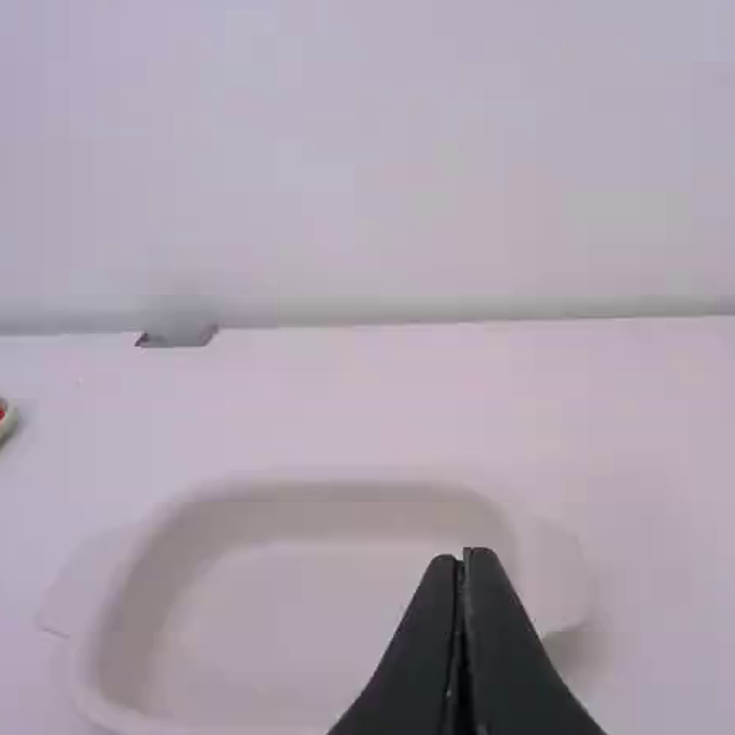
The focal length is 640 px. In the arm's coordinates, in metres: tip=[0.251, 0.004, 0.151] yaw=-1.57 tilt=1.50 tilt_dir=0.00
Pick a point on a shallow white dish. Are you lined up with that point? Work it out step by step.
Shallow white dish: at (243, 612)
Spot straight below the gripper: below the image
Offset right in the image ≈ -0.112 m
Offset up in the image ≈ 0.144 m
Image right, in the arm's axes = (cos(yaw), sin(yaw)) = (cos(-1.57), sin(-1.57)) = (0.001, -1.000)
Image up, in the arm's axes = (-sin(yaw), cos(yaw)) = (1.000, 0.001)
Move = offset right × image right + offset up × image up = -0.112 × (0.001, -1.000) + 0.144 × (1.000, 0.001) = (0.144, 0.112) m
New position = tip + move = (0.251, 0.004) + (0.144, 0.112) = (0.395, 0.116) m
Distance to move = √(0.144² + 0.112²) = 0.182 m
Lined up (within 0.02 m)? 0.182 ≥ 0.02, so no
